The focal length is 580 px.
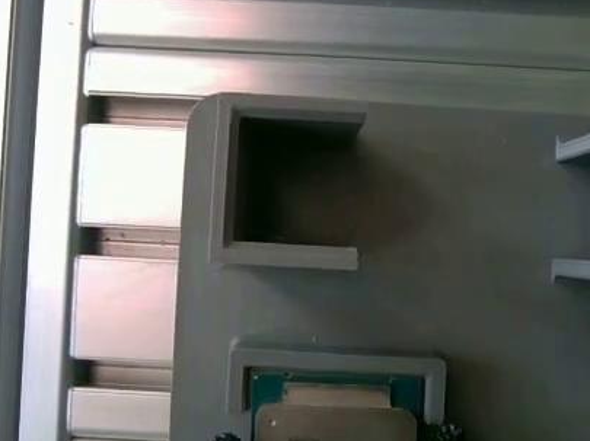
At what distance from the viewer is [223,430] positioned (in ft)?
0.538

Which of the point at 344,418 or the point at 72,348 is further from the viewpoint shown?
the point at 72,348

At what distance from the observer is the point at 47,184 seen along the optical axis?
0.174 metres

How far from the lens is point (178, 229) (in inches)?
6.84

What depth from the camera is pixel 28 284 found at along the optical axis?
17.4 centimetres

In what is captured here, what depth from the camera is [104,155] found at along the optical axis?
17.4 centimetres

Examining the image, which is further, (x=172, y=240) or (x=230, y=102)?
(x=172, y=240)

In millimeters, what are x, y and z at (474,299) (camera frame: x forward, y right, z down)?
(166, 52, 23)

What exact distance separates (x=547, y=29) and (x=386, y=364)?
0.112 metres

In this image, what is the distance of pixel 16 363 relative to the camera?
176 millimetres

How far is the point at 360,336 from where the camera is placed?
6.53 inches

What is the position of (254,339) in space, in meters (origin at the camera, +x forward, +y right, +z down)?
(0.165, -0.012, 0.034)

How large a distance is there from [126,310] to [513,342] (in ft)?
0.375

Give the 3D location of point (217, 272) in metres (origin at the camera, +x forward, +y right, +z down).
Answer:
(0.167, -0.022, 0.015)

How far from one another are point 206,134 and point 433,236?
0.072 m

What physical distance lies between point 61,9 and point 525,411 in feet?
0.599

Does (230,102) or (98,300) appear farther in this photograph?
(98,300)

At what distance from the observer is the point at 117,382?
0.574ft

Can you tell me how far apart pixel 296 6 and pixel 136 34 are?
0.163 feet

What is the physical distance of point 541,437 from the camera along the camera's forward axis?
0.165 m

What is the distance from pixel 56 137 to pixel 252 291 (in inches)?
2.99
